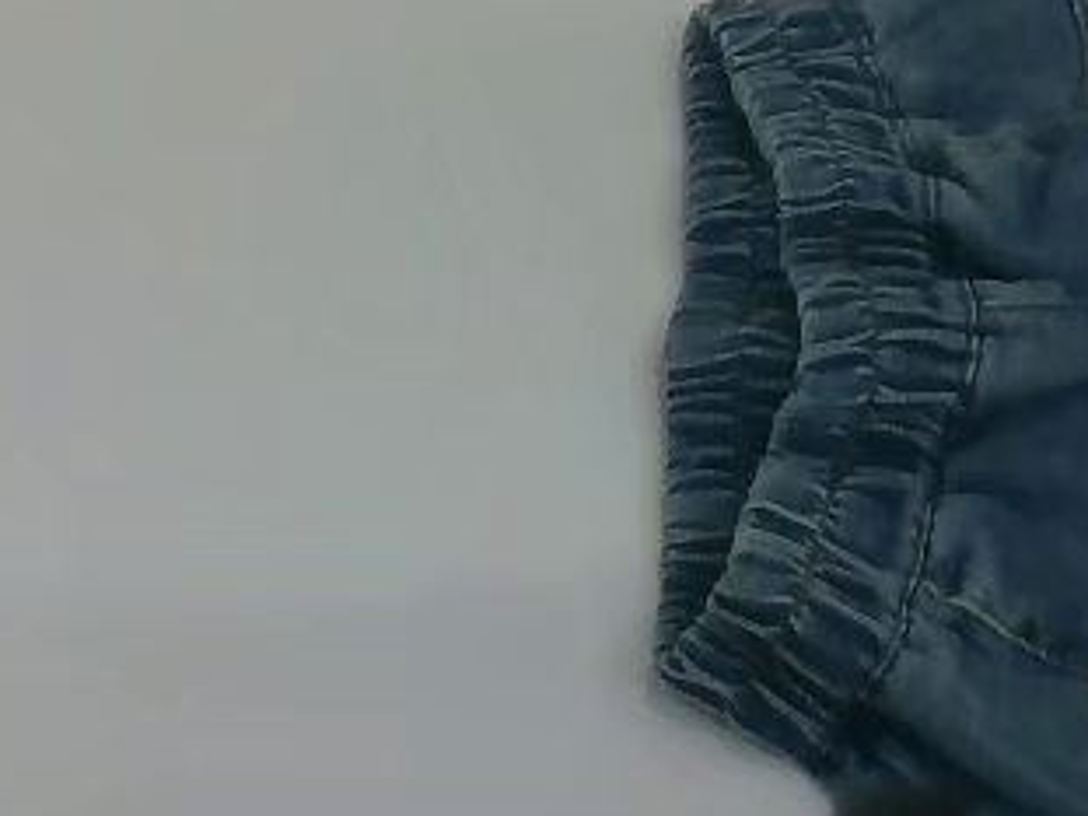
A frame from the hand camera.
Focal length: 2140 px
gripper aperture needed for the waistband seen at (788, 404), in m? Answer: 0.073 metres
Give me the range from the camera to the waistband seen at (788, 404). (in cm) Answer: 50.7 centimetres
